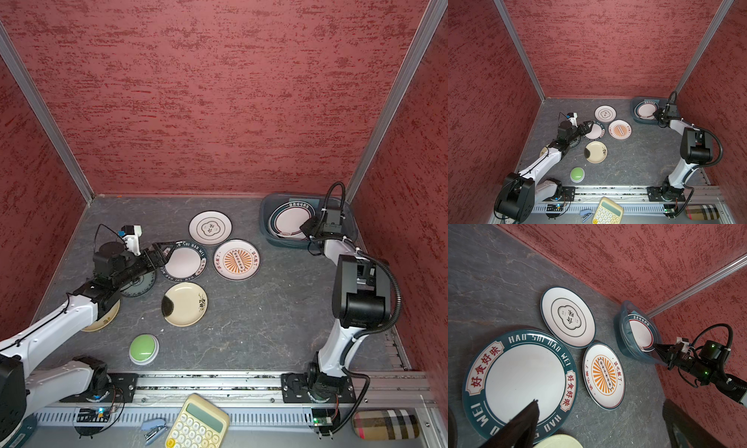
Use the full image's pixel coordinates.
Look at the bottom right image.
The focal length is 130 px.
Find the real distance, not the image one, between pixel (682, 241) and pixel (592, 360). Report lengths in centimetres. 52.3 cm
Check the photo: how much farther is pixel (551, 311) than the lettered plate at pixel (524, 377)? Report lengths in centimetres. 10.1 cm
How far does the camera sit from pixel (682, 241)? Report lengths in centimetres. 45.7 cm
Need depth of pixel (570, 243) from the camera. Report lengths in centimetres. 40.8 cm
